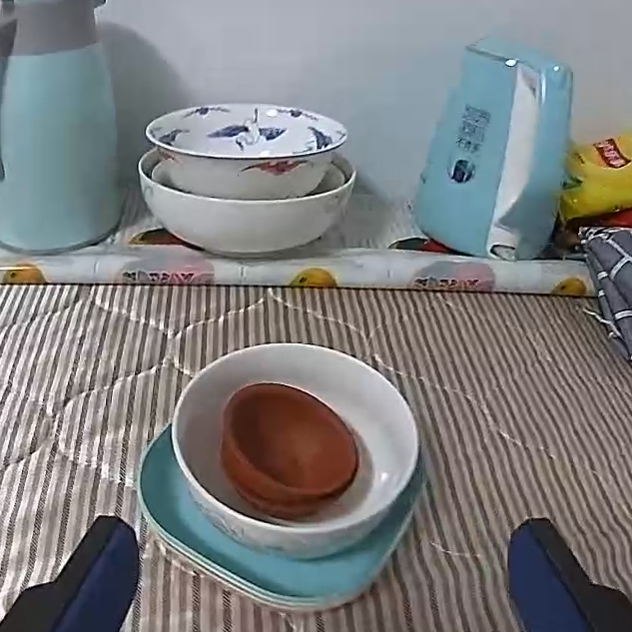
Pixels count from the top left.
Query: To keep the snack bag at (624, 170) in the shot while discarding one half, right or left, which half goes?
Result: Left.
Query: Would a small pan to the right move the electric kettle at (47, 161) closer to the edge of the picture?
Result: Yes.
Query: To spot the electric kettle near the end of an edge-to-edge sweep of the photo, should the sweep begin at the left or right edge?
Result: Right.
